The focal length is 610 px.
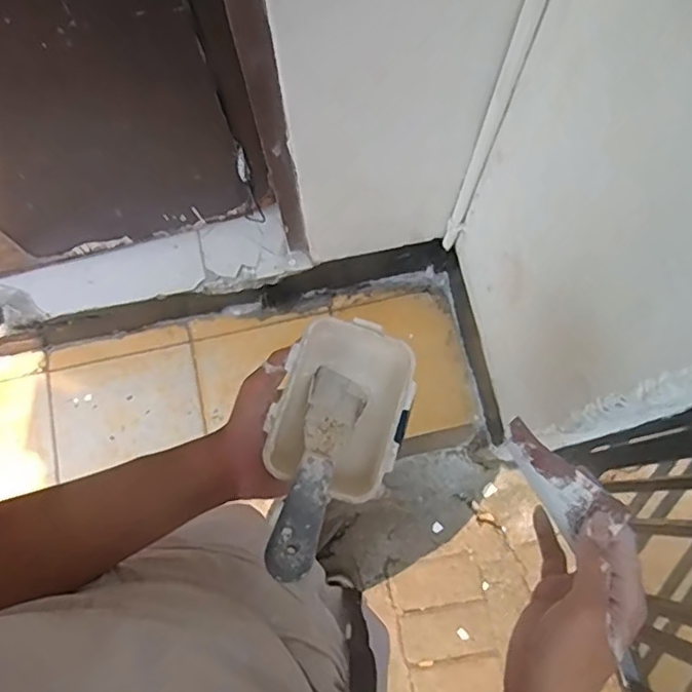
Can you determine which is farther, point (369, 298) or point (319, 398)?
point (369, 298)

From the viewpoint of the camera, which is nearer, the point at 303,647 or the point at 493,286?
the point at 303,647

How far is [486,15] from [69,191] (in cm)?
65.2

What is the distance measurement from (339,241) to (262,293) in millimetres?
209

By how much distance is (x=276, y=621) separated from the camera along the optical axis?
469 millimetres

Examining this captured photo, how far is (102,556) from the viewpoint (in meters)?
0.464

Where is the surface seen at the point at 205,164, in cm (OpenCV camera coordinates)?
(-22.6, -29.2, 98.3)

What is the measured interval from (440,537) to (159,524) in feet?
3.420

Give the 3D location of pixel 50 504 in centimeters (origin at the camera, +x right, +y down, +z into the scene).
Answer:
(-21.7, 11.7, 44.9)

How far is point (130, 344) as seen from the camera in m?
1.283

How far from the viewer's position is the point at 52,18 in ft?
2.123

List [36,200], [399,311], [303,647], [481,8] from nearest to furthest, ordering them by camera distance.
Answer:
[303,647]
[481,8]
[36,200]
[399,311]

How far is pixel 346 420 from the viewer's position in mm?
509

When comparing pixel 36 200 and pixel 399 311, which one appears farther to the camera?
pixel 399 311

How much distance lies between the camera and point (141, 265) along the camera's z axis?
3.811 ft

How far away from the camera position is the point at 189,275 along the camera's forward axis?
117.7 centimetres

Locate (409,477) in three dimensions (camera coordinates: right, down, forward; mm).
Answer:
(149, 311, 1439)

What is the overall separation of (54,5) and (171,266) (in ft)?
1.874

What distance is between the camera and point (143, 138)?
86.2 centimetres

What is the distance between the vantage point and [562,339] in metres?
0.773

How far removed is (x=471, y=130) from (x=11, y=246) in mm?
784

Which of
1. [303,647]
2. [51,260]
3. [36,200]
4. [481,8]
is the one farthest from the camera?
[51,260]

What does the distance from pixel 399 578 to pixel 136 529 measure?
40.93 inches
